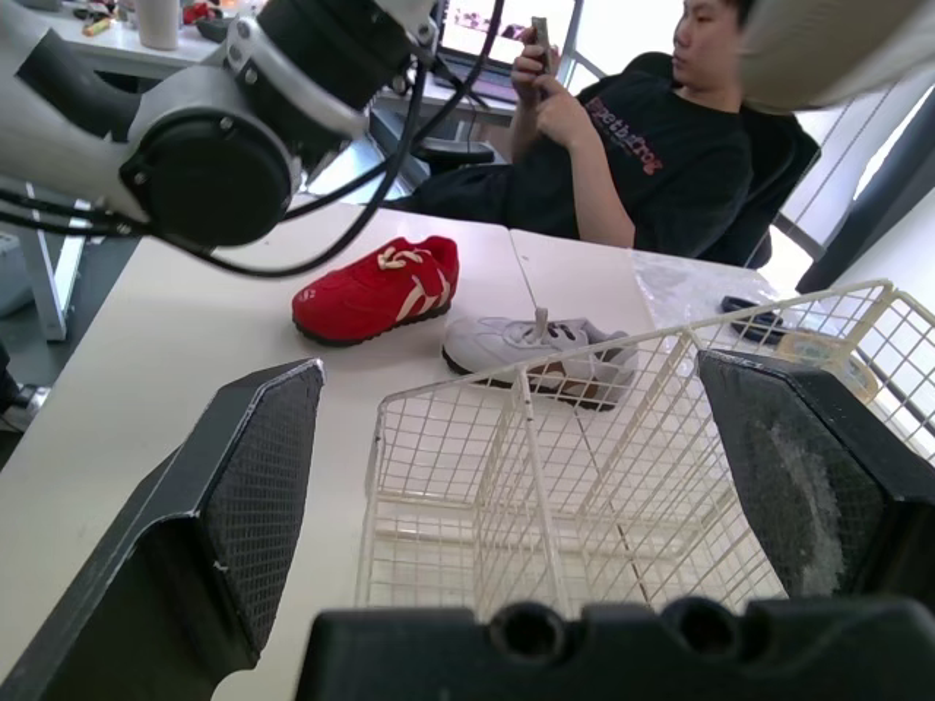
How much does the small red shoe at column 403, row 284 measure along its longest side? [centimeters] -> About 15.3 cm
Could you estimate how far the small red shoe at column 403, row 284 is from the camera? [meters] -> About 0.489 m
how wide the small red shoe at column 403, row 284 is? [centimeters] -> About 6.8 cm
